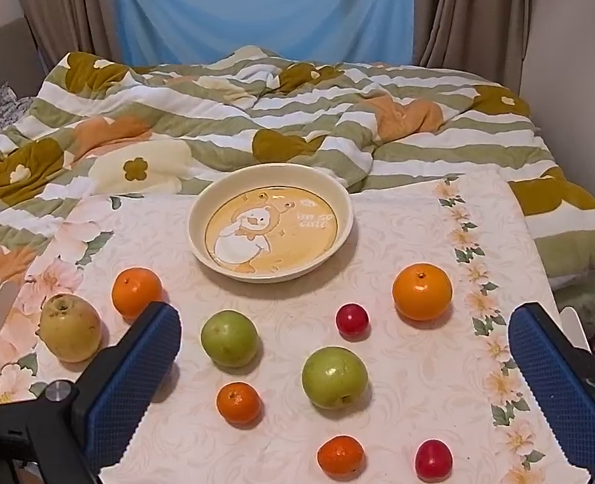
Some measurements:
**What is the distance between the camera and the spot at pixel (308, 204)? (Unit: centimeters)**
51 centimeters

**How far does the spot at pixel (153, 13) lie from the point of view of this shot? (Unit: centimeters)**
146 centimeters

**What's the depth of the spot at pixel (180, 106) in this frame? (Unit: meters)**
1.06 meters

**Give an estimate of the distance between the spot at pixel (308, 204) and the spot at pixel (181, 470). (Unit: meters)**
0.35 meters

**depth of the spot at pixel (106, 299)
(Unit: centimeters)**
43 centimeters

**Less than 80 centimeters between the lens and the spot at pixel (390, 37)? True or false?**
false

